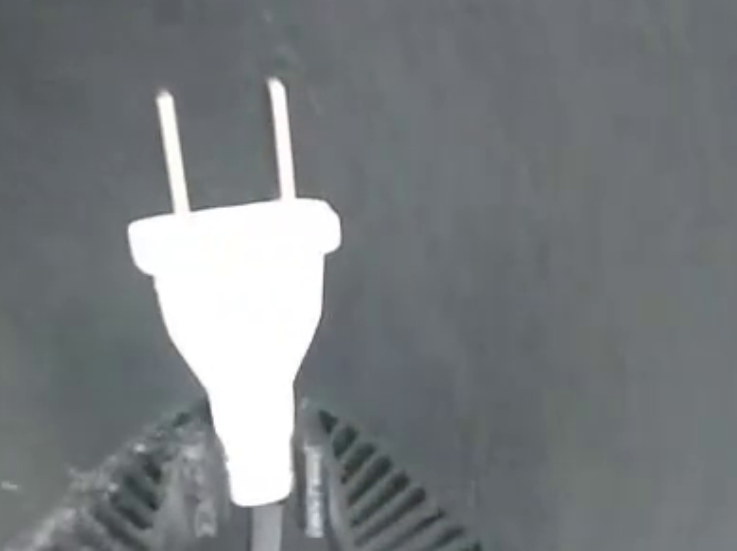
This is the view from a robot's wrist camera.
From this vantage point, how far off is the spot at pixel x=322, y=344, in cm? 15.5 centimetres.
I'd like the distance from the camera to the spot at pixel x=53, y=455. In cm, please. It's 13.8 centimetres away.
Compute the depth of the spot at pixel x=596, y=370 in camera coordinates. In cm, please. Approximately 18.1 centimetres.
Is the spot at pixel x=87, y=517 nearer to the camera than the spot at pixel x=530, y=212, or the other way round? The spot at pixel x=87, y=517 is nearer.
